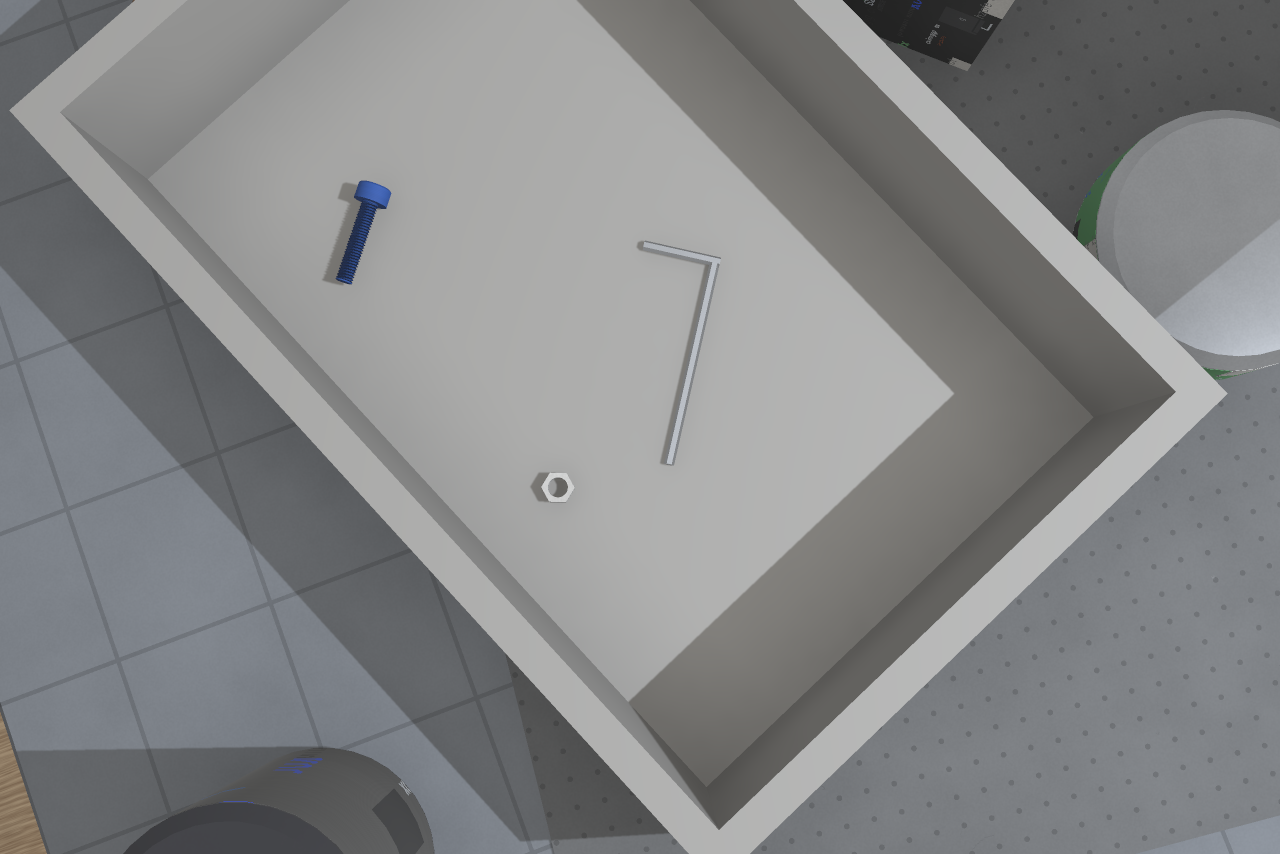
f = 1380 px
Please determine how far apart the hex key at [696, 335] and the point at [624, 31] are. [mm]
110 mm

Please verify whether the lens is less than 200 mm from the hex key at [696, 335].
no

How far is the bolt at [361, 228] located from the nut at [550, 480]? [mm]
Roughly 106 mm in a straight line.

How far back from the lens is the bolt at [361, 228]? [mm]
I'd estimate 464 mm.

What's the range from the camera to the point at [465, 654]? [mm]
About 463 mm from the camera.

Distance from the point at [835, 210] to the point at [861, 481]? [mm]
Looks like 93 mm.

Is the point at [861, 481] in excess of 880 mm from the lens?
no

How far would I have to move to get from the point at [296, 175] to the point at [465, 654] in a straight line? [mm]
The distance is about 173 mm.

